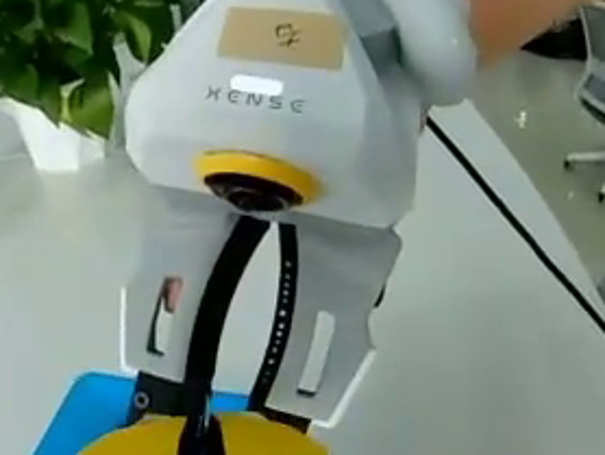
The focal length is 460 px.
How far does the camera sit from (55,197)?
513mm

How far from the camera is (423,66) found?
96 millimetres

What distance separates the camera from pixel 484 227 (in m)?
0.438

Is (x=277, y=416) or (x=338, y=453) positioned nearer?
(x=277, y=416)

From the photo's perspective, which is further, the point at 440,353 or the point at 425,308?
the point at 425,308

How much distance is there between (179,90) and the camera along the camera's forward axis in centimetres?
8.3

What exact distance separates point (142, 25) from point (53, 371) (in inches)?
15.86

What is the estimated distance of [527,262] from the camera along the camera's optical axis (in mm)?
389

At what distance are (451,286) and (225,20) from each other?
0.328 metres

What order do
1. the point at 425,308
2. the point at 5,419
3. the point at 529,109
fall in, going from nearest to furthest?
1. the point at 5,419
2. the point at 425,308
3. the point at 529,109

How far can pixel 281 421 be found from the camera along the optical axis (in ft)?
0.449

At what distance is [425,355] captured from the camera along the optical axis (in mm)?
309

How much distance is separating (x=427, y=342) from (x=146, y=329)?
0.764 ft

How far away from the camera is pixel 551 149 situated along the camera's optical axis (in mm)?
2433

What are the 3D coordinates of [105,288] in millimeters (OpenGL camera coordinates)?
(-169, -55, -369)

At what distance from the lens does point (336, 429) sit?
0.261 metres

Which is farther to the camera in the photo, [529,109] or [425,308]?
[529,109]

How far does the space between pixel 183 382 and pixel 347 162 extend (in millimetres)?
91

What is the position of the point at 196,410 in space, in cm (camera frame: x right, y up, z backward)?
(-3.2, -6.0, -13.8)

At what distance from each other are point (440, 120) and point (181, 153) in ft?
2.153

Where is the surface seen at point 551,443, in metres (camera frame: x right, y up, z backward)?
(0.166, -0.134, -0.238)

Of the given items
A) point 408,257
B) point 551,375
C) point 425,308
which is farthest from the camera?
point 408,257

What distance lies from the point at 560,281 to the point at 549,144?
2.524 meters
